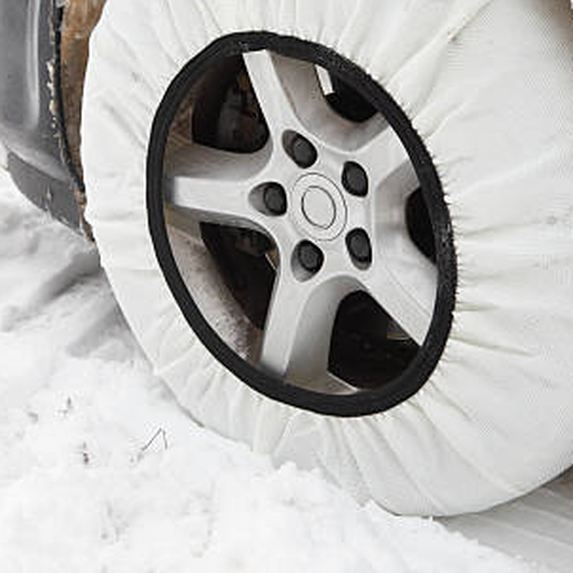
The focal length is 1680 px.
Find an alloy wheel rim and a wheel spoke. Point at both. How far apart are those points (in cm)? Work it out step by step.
Alloy wheel rim: at (308, 230), depth ≈ 160.5 cm
Wheel spoke: at (300, 327), depth ≈ 163.3 cm
Gap across the image ≈ 9.5 cm
Depth gap = 163.3 - 160.5 = 2.8 cm
Straight-line distance = √(gap across the image² + depth gap²) = √(9.5² + 2.8²) = 9.9 cm
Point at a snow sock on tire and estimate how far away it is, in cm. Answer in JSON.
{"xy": [480, 148], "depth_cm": 144.8}
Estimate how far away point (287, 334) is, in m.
1.642
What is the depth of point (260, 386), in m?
1.660
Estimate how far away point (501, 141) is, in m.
1.437
